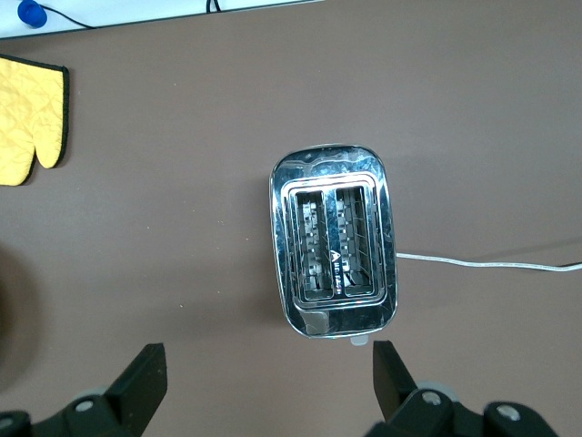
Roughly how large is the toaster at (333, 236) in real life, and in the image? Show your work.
Physical size ≈ 24.5 cm
Edge pixels: (322, 145), (345, 336)
Size in pixels = √((345 − 322)² + (336 − 145)²) = 192 px
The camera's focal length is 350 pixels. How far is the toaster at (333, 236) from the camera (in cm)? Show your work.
Depth = focal length × physical size ÷ size in pixels = 350 × 24.5 ÷ 192 = 44.7 cm
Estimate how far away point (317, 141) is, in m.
0.624
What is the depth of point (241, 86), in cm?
62.5
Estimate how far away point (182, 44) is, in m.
0.626
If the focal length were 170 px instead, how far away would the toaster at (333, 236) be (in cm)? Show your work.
Depth = focal length × physical size ÷ size in pixels = 170 × 24.5 ÷ 192 = 21.7 cm
